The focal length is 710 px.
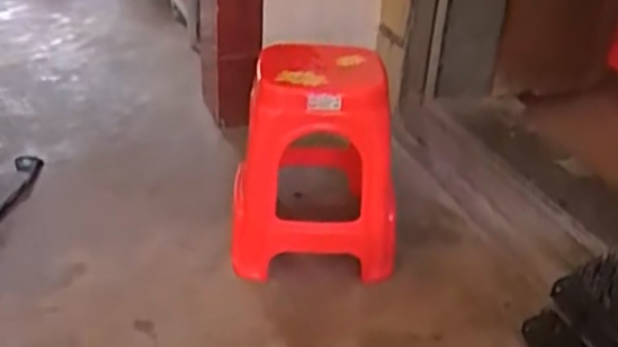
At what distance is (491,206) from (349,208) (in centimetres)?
44.1

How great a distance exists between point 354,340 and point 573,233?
0.55 m

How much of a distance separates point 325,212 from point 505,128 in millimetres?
559

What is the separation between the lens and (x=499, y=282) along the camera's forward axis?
1658mm

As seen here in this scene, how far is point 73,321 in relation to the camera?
1515mm

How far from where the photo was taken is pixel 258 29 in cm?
244.4

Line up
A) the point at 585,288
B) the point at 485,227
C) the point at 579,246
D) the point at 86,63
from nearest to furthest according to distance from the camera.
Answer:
the point at 585,288 → the point at 579,246 → the point at 485,227 → the point at 86,63

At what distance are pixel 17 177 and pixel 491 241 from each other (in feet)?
4.70

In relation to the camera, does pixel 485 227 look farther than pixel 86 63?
No

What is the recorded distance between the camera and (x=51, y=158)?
2318 mm

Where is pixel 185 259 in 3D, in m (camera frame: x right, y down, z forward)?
(-0.297, 0.207, 1.700)

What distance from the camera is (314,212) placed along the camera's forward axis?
2067mm

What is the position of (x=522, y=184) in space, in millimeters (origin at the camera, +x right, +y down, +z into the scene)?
(522, 26, 1714)

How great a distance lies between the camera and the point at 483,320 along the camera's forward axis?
62.78 inches

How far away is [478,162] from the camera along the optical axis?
5.898 ft

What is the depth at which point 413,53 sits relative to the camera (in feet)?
7.05

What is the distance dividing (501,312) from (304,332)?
469mm

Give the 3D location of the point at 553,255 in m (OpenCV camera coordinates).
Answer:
(0.552, 0.184, 1.587)

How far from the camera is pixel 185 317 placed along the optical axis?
1.53 m

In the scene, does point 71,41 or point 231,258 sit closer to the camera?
point 231,258

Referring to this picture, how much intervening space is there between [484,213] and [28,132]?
1526 millimetres

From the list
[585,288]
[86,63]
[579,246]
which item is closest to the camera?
[585,288]

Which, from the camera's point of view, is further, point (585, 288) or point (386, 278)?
point (386, 278)
